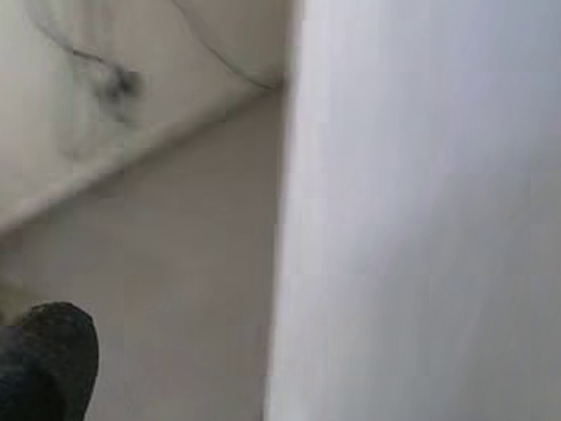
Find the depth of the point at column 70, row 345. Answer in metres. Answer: 0.087 metres
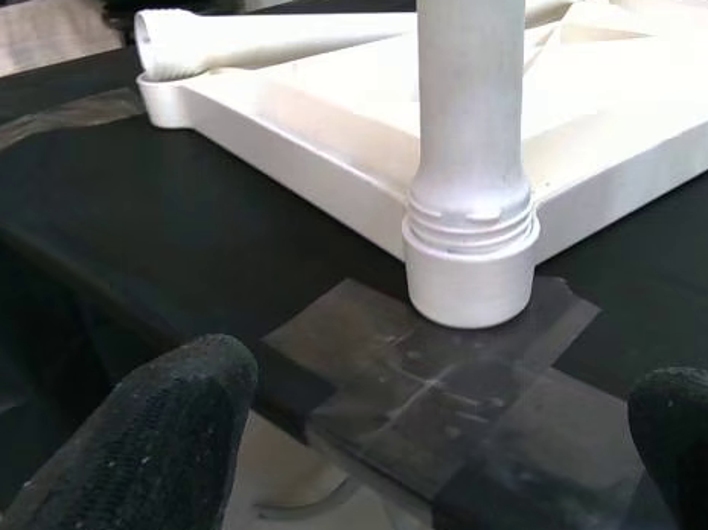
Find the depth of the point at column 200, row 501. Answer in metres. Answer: 0.078 metres
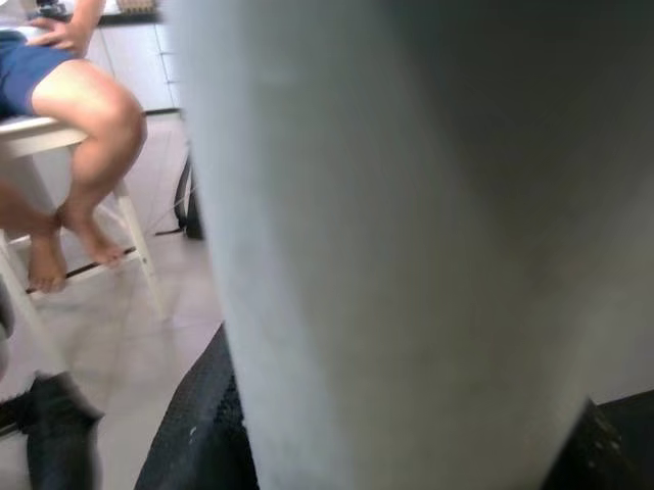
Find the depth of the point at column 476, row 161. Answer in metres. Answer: 0.061 metres
